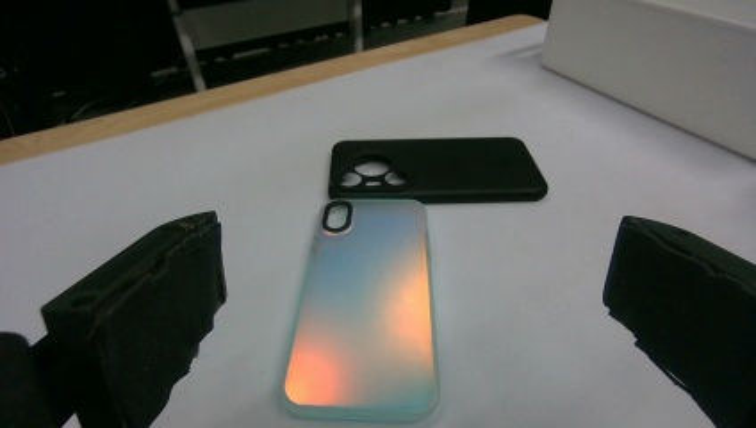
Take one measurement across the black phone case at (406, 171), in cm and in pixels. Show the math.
Physical size ≈ 16.1 cm
Opposite edges: (330, 173), (537, 168)
Size in the image = √((537 − 330)² + (173 − 168)²) = 207 px
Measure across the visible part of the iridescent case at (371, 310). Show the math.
Physical size ≈ 7.2 cm
Opposite edges: (298, 310), (430, 310)
Size in the image = 430 − 298 = 132 px
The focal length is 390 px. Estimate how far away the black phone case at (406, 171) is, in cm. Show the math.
Distance = focal length × physical size / size in the image = 390 × 16.1 / 207 = 30.3 cm
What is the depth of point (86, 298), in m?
0.06
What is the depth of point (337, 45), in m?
2.18
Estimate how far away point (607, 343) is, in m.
0.20
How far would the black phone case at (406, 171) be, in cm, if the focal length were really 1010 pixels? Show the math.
Distance = focal length × physical size / size in the image = 1010 × 16.1 / 207 = 78.6 cm
